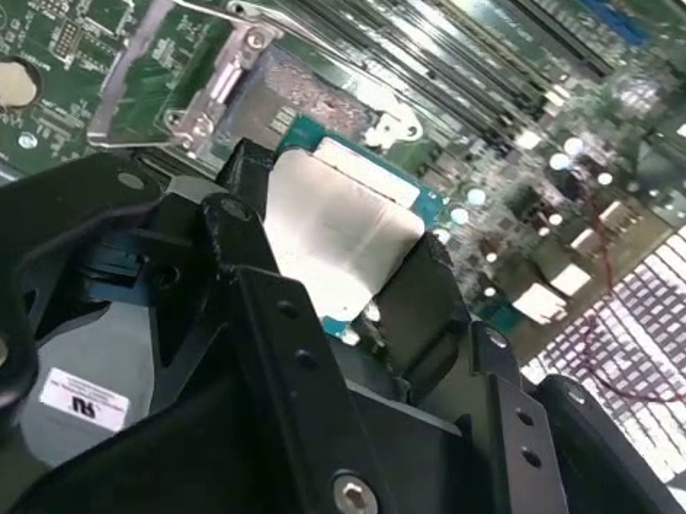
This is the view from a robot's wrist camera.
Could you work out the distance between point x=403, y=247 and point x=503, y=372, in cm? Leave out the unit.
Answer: 4.9
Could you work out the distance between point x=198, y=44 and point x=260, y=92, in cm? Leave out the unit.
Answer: 3.3
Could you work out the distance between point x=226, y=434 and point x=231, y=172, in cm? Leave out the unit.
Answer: 8.0
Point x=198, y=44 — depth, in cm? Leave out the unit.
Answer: 24.1
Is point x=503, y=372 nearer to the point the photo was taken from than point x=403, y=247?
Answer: yep
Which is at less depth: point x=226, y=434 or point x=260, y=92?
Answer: point x=226, y=434
